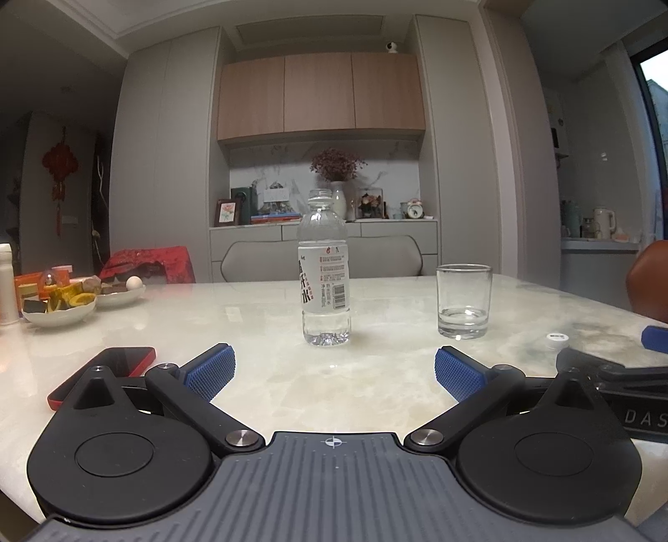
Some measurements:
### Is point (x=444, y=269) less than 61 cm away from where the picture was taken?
Yep

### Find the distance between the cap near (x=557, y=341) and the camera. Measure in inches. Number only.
11.1

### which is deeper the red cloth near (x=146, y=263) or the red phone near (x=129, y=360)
red cloth

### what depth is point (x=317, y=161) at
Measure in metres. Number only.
1.750

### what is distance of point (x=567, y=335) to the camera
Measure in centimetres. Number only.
31.8

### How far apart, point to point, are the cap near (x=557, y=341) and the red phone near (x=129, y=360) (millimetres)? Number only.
466

